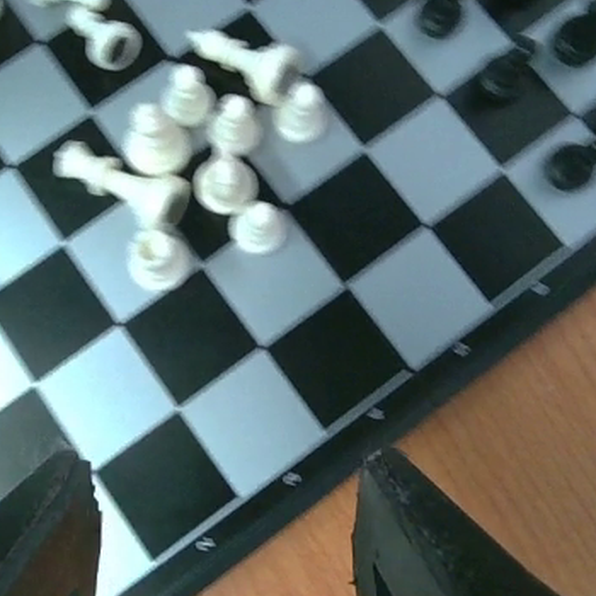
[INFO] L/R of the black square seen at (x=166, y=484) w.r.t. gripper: Left
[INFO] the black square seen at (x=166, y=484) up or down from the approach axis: Down
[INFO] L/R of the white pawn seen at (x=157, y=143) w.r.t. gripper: Left
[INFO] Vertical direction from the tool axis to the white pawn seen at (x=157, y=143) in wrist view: Up
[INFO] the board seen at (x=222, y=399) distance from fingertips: 10.7 cm
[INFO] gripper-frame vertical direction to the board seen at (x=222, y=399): Down
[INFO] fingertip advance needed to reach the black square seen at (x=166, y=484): 7.6 cm
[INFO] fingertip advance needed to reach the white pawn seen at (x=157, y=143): 12.9 cm
